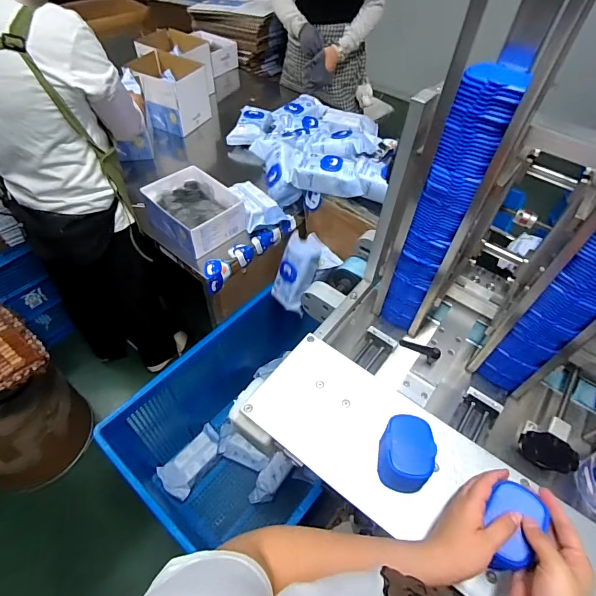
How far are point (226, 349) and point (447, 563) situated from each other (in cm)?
103.1

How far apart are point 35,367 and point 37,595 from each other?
96.4cm

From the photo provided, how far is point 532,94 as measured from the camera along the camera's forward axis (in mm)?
383

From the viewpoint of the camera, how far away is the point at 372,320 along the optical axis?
29.84 inches

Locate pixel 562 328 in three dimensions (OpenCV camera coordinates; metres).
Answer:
(0.362, 0.042, 0.522)

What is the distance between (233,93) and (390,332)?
173.4 cm

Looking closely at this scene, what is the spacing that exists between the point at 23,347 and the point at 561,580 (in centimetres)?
121.3

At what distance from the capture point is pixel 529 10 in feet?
1.30

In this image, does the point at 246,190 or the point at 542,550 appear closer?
the point at 542,550

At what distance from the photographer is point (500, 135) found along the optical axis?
0.43 meters

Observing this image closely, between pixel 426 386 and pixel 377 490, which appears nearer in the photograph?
pixel 377 490

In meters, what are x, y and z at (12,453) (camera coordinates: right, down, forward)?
(-0.824, 0.448, 1.099)

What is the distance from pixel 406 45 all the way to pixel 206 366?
1.51 metres

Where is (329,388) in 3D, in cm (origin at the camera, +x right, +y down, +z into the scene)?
(5.0, 14.3, 60.2)

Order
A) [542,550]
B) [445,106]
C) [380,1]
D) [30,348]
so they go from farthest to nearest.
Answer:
[380,1] → [30,348] → [445,106] → [542,550]

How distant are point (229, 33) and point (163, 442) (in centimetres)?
195.1

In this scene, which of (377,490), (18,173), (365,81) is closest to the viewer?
(377,490)

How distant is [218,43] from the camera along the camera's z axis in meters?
1.85

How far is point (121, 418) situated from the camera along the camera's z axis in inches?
41.50

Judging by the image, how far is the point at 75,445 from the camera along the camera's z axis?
4.420 feet

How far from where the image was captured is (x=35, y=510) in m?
1.36

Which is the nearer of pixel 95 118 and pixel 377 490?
pixel 377 490

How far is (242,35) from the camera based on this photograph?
6.185 feet
